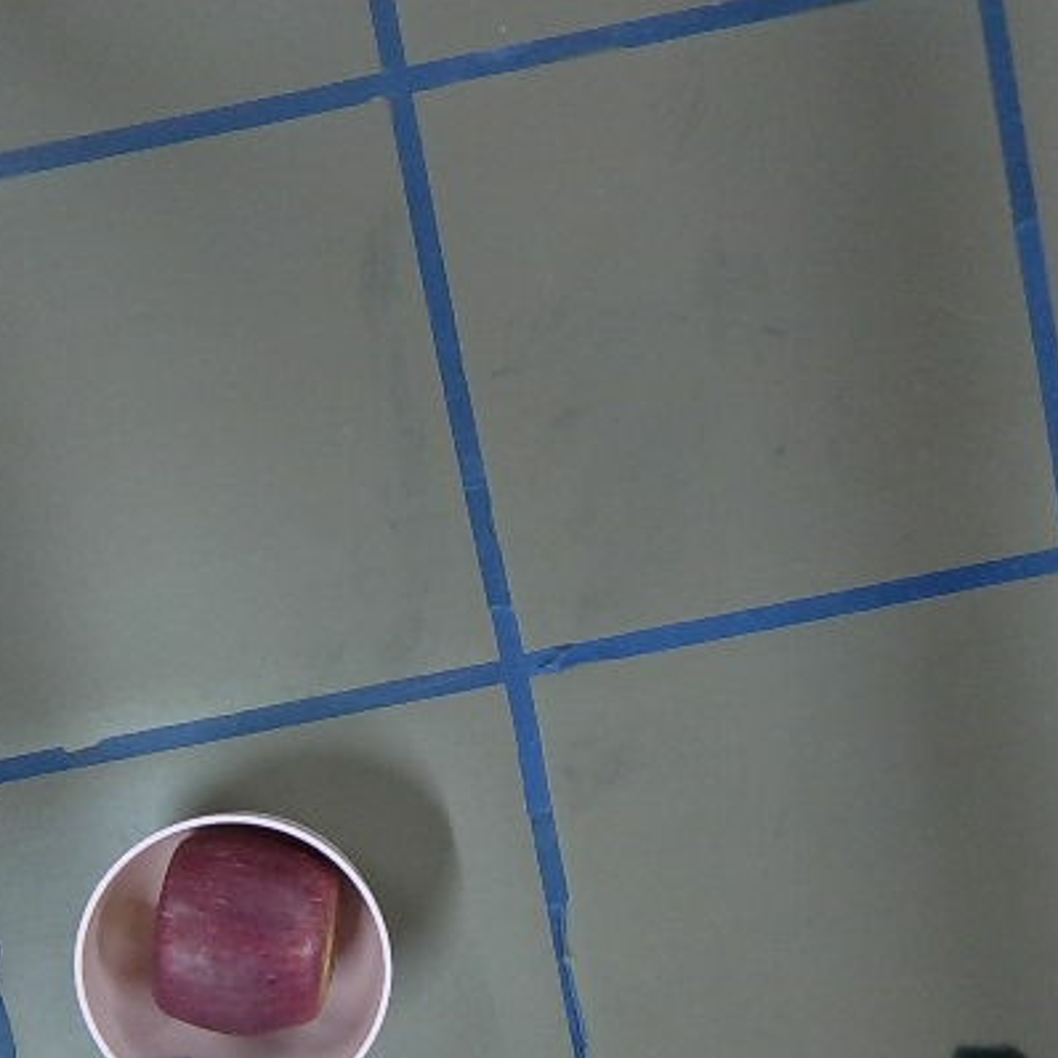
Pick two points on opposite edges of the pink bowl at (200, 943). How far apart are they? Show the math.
Actual size ≈ 12.2 cm
Opposite edges: (97, 891), (376, 1034)
Apparent size = √((376 − 97)² + (1034 − 891)²) = 314 px
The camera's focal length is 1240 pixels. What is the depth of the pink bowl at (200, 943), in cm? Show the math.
Distance from the camera = focal length × actual size ÷ apparent size = 1240 × 12.2 ÷ 314 = 48.2 cm
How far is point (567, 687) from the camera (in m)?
0.511
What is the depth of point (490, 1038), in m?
0.527
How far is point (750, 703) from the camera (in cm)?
51.1
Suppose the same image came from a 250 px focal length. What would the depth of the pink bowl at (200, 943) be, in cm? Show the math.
Distance from the camera = focal length × actual size ÷ apparent size = 250 × 12.2 ÷ 314 = 9.7 cm
